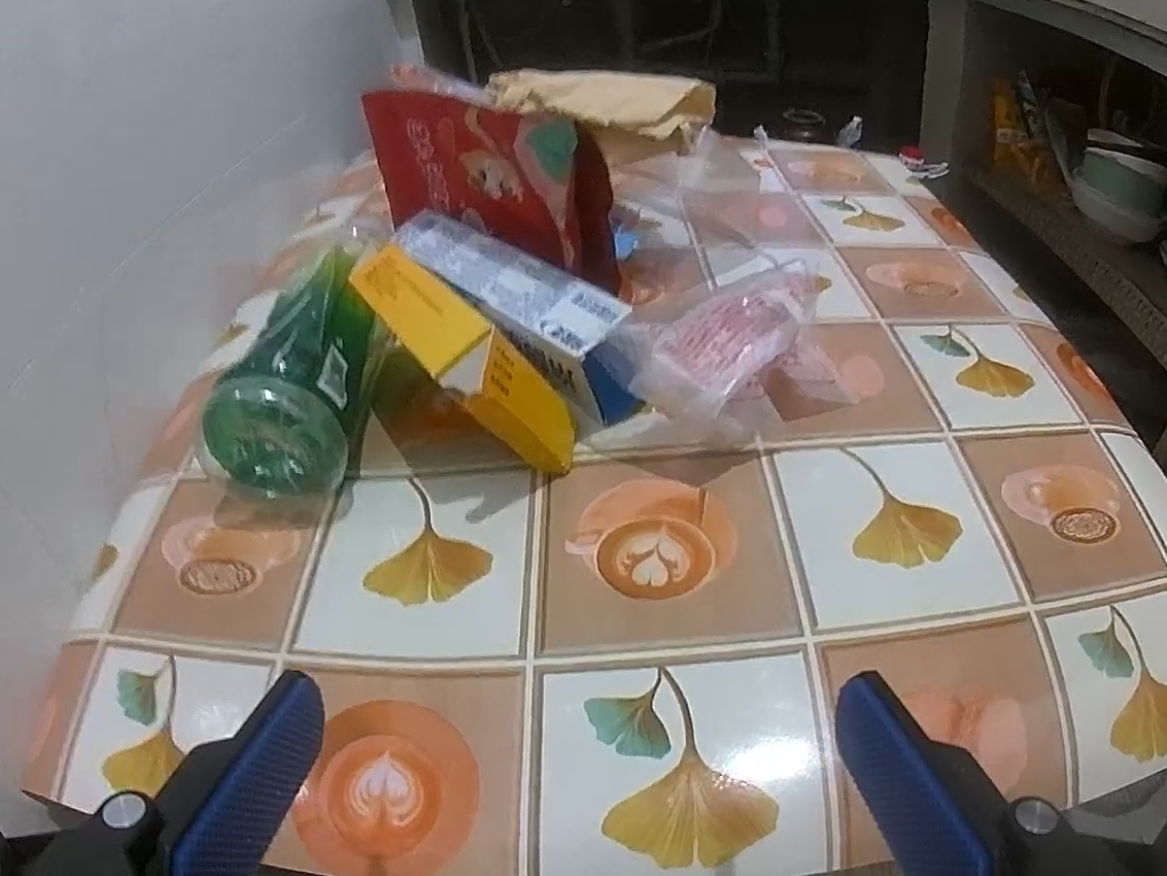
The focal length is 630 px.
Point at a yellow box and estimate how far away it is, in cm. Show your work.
Position in the image: (443, 332)
Edges: (442, 387), (498, 330)
Size in pixels = sqrt((498 - 442)**2 + (387 - 330)**2) = 80 px
Real size ~ 2.9 cm
Distance = focal length * real size / size in pixels = 630 * 2.9 / 80 = 22.8 cm
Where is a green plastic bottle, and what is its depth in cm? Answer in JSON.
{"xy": [282, 420], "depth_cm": 23.5}
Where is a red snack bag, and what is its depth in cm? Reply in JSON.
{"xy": [522, 178], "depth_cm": 28.6}
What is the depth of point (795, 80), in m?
1.177
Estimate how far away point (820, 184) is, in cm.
45.9
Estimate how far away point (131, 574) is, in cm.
24.8
